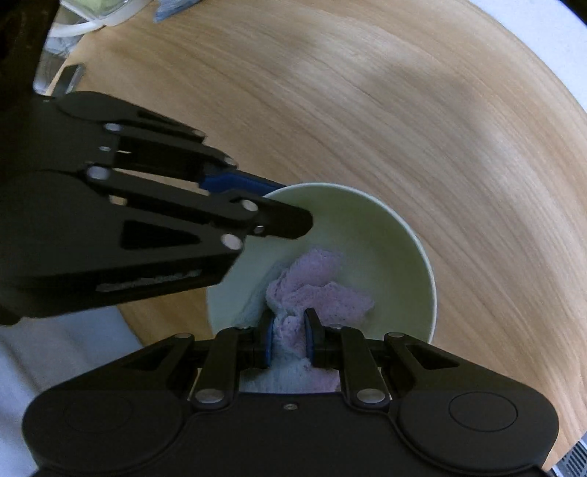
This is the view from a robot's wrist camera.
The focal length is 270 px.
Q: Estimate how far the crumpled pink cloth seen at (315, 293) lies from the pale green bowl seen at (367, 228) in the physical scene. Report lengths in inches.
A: About 1.6 inches.
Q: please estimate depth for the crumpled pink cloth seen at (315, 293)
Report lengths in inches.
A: About 5.4 inches.
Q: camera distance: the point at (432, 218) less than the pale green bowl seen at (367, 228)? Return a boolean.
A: False
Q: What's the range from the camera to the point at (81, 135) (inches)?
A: About 2.6 inches.
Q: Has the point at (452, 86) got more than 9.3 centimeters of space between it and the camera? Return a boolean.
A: True
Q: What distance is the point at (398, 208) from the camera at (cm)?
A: About 18.0 centimeters.
